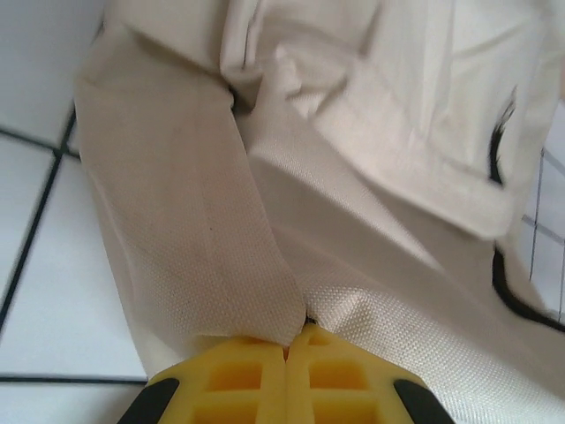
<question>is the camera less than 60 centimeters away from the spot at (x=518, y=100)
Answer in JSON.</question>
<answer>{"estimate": true}</answer>
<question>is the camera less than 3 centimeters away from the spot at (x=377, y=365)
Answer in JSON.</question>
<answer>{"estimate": false}</answer>
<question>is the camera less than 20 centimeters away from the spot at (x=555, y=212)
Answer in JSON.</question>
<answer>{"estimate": false}</answer>
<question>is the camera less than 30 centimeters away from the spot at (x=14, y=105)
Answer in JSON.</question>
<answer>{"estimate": true}</answer>
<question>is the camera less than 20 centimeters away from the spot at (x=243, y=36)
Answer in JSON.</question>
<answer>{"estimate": true}</answer>
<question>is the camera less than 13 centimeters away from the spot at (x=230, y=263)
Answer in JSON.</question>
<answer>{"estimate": true}</answer>
